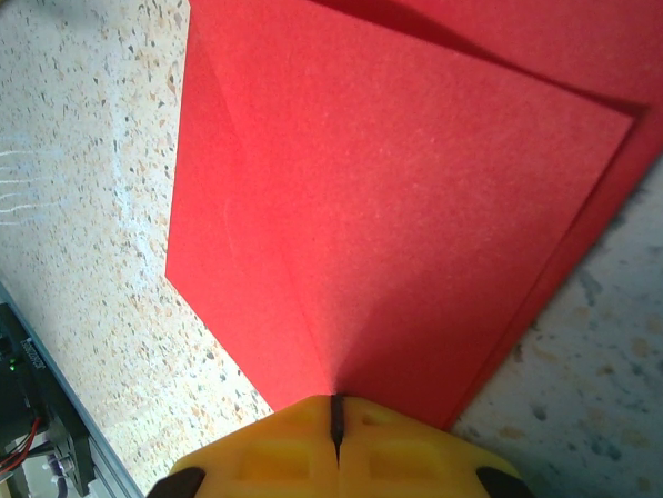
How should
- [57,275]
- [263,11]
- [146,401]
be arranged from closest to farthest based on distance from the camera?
[263,11], [146,401], [57,275]

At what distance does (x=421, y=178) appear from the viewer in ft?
0.21

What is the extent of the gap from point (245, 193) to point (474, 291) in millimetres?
58

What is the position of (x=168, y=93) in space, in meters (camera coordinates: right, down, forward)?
(-0.043, -0.041, 0.115)

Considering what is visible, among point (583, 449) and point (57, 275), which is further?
point (57, 275)

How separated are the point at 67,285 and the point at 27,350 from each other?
168 millimetres

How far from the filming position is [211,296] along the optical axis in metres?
0.12

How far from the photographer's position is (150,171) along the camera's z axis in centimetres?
13.2

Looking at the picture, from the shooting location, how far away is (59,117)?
0.18 metres

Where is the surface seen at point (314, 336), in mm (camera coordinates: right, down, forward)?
(-4, 19, 92)

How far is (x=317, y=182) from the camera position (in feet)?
0.27

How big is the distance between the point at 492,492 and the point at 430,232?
0.04 meters

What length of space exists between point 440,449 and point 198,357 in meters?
0.10

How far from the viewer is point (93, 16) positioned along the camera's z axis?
13.5 centimetres

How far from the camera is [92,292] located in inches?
8.09

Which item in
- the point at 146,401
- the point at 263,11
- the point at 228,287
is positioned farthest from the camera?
the point at 146,401

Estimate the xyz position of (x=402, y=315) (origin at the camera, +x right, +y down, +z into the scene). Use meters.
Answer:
(0.012, 0.011, 0.074)

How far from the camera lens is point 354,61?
0.227ft

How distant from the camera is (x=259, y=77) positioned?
86mm

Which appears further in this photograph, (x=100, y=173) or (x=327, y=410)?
(x=100, y=173)

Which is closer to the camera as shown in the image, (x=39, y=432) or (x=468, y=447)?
(x=468, y=447)

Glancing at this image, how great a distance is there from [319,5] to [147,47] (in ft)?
0.22
